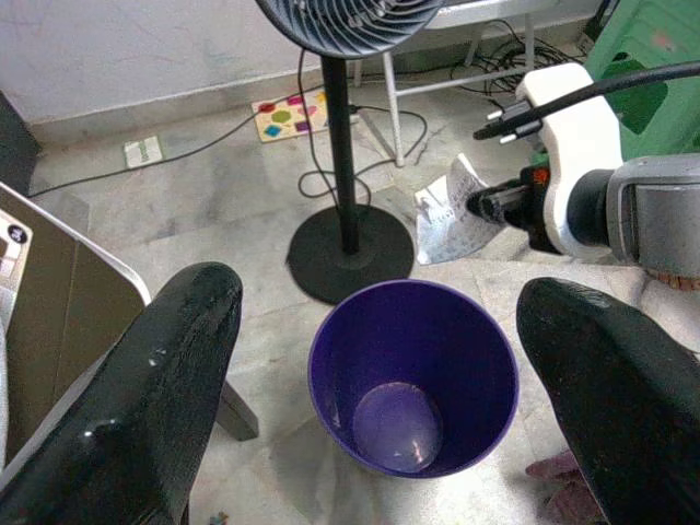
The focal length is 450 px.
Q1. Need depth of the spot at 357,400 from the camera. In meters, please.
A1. Roughly 0.823 meters from the viewpoint.

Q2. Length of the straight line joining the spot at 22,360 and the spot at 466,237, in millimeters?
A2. About 320 millimeters apart.

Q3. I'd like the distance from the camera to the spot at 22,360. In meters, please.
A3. I'd say 0.235 meters.

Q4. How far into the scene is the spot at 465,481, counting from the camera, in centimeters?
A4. Around 77.0 centimeters.

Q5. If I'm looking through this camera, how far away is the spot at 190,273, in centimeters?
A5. Looks like 9.0 centimeters.

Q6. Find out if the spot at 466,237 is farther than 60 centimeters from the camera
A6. nope

